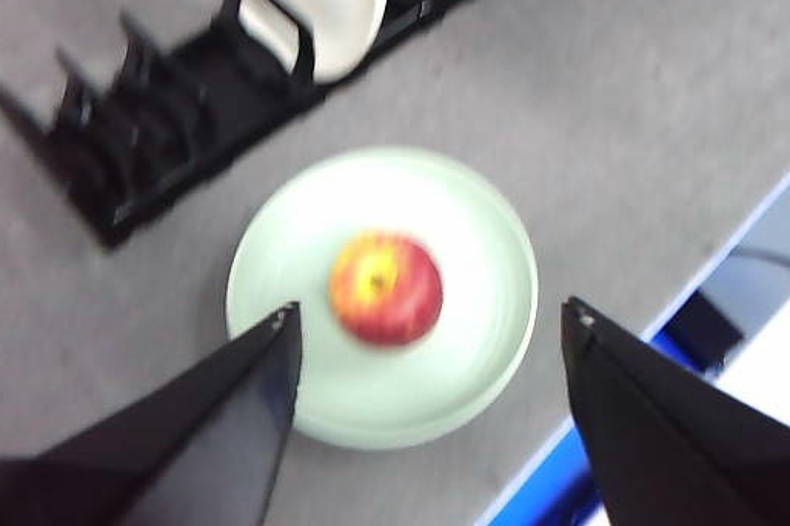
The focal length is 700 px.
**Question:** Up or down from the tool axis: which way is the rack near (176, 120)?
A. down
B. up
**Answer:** A

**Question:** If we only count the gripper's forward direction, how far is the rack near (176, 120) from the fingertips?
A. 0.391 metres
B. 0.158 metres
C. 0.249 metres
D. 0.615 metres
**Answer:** A

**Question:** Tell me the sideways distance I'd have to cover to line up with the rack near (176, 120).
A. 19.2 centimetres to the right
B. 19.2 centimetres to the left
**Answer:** B

